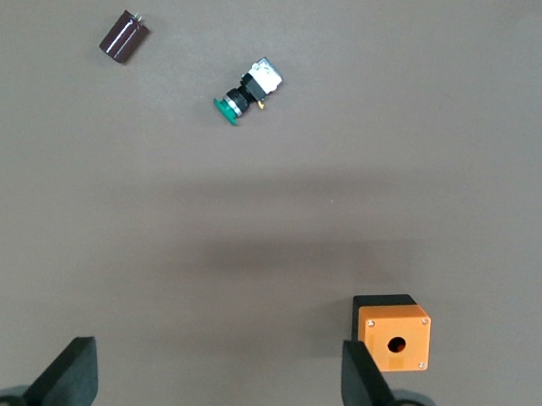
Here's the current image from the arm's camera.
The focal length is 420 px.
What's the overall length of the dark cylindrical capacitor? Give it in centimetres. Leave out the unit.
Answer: 5.5
